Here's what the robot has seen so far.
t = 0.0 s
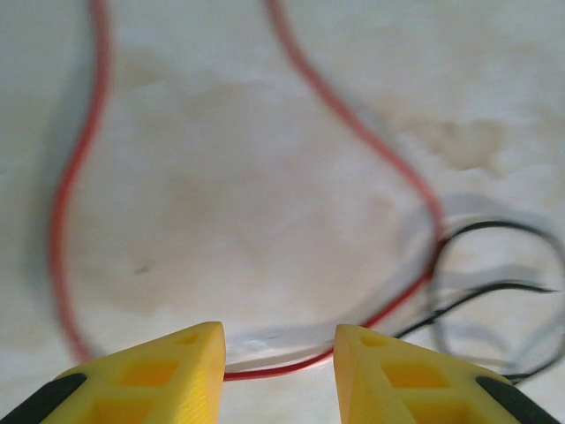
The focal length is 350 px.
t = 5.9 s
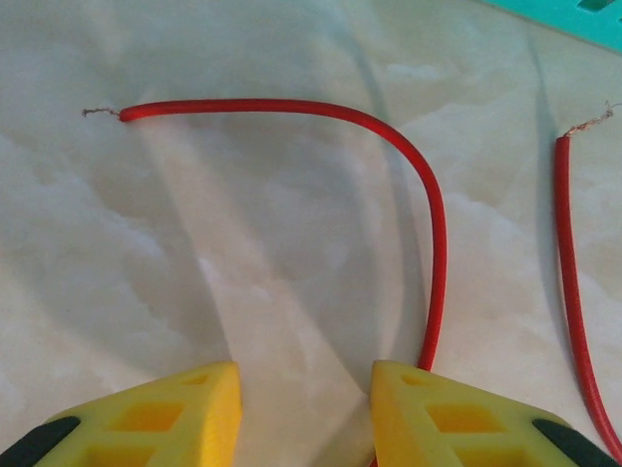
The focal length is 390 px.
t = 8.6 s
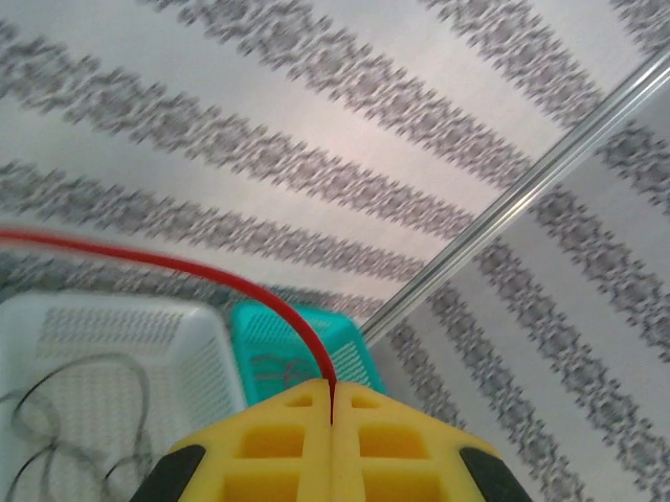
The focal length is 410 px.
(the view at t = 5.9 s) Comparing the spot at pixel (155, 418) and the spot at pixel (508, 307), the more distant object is the spot at pixel (508, 307).
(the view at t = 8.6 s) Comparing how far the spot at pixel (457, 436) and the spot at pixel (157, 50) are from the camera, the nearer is the spot at pixel (457, 436).
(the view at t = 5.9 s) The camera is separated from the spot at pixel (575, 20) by 0.105m.
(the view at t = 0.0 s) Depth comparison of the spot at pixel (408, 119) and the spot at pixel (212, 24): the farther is the spot at pixel (408, 119).
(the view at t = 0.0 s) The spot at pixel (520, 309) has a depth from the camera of 0.185m.
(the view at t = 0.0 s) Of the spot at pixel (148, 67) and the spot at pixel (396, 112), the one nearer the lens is the spot at pixel (148, 67).
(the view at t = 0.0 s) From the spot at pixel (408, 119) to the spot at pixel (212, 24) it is 0.088m.
